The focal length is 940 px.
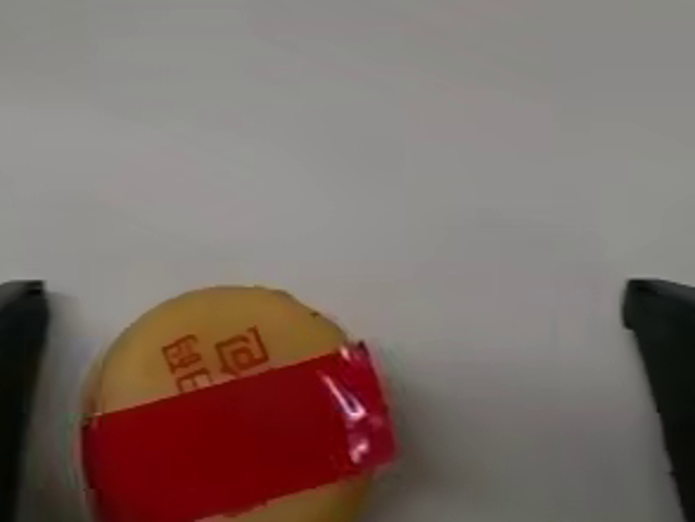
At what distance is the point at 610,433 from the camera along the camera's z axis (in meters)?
0.10

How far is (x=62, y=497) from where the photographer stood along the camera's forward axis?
3.78 inches

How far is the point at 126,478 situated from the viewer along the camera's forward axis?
0.08m

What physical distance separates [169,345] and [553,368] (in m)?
0.04

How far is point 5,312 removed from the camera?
83mm

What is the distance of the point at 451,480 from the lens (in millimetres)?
97

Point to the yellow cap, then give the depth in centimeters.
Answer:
(233, 440), 8.5 centimeters

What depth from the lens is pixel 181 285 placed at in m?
0.10

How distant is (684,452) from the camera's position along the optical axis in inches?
3.54

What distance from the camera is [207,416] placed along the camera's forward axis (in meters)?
0.09

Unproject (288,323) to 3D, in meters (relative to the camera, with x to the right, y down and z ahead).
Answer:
(-0.006, 0.006, 0.090)

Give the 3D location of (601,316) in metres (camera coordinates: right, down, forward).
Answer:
(0.027, 0.006, 0.104)
